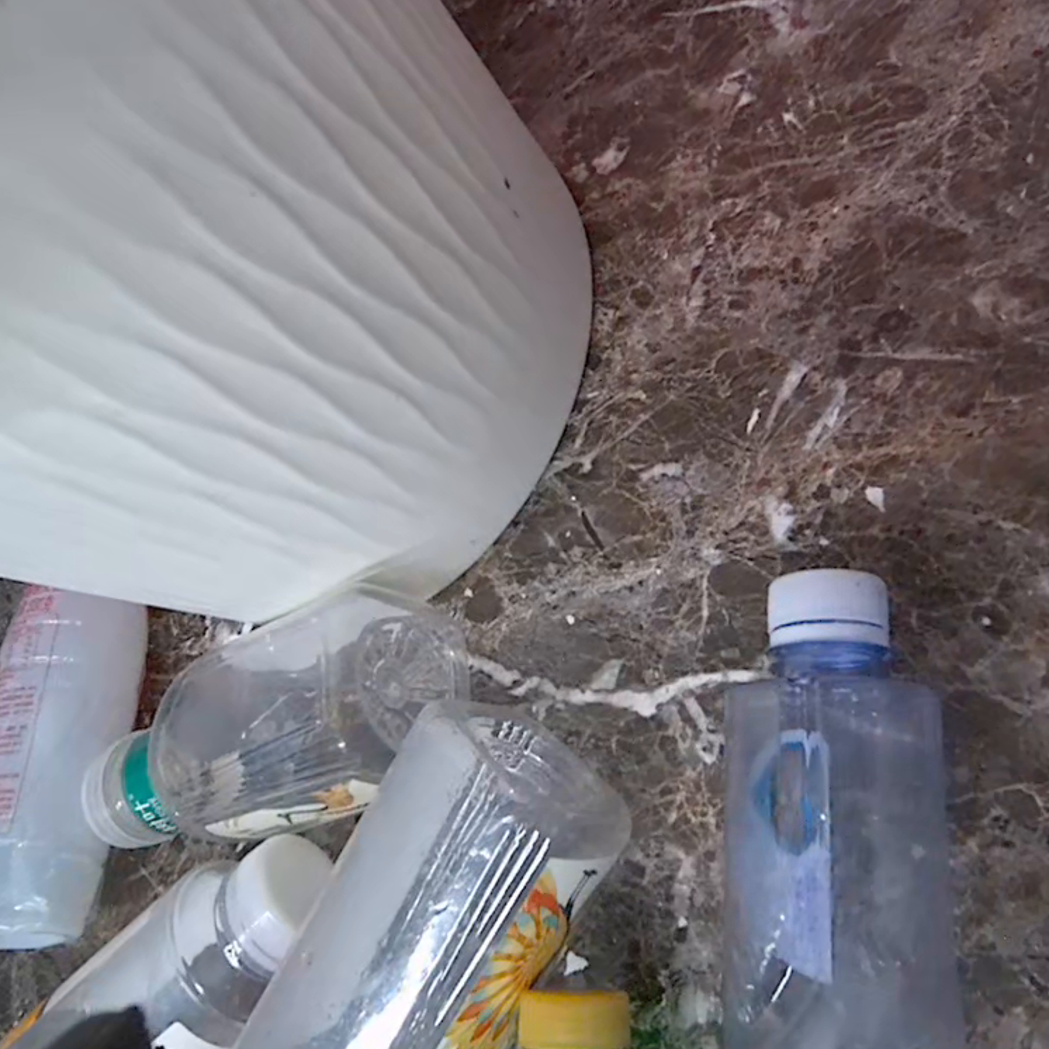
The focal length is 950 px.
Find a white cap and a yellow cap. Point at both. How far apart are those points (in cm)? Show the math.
White cap: pixel (817, 603), depth ~ 24.8 cm
Yellow cap: pixel (574, 1025), depth ~ 24.6 cm
Difference across the image ~ 12.0 cm
Depth difference = 24.8 - 24.6 = 0.2 cm
Total distance = sqrt(difference across the image**2 + depth difference**2) = sqrt(12.0**2 + 0.2**2) = 12.0 cm
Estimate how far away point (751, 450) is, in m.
0.317
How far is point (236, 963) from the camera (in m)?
0.297
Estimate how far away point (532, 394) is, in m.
0.331
